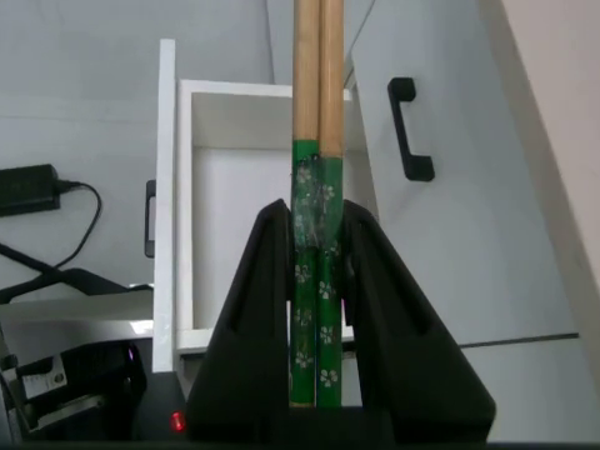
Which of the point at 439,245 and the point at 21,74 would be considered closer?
the point at 439,245

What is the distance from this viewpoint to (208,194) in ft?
1.987

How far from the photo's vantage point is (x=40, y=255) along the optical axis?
869 millimetres

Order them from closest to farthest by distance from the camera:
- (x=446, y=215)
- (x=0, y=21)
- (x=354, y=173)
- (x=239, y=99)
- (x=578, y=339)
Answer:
(x=578, y=339)
(x=446, y=215)
(x=239, y=99)
(x=354, y=173)
(x=0, y=21)

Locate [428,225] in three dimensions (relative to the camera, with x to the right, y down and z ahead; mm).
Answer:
(113, 1, 366)

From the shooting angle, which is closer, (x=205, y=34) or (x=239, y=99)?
(x=239, y=99)

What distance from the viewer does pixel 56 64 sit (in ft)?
3.336

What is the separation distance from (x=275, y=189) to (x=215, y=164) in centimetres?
10.0

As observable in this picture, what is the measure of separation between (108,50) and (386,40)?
89.2cm

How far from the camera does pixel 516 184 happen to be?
0.858 feet

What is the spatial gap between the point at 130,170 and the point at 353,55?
63.7 centimetres

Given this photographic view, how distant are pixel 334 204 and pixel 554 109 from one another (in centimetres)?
19.0

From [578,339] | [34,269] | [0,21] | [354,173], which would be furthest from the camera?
[0,21]

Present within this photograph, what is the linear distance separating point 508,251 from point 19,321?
26.64 inches

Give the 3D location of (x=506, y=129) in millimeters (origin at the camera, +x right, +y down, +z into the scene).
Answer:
(135, -63, 269)

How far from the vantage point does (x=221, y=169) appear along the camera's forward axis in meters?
0.620

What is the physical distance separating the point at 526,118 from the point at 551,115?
0.012 m

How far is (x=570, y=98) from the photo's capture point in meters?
0.236

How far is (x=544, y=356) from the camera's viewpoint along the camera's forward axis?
0.241 m

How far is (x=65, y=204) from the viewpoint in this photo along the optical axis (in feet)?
2.985

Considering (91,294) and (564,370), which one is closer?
(564,370)

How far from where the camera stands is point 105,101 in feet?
3.275

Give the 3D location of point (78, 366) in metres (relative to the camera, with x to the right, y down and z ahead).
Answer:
(-0.353, 0.225, 0.625)
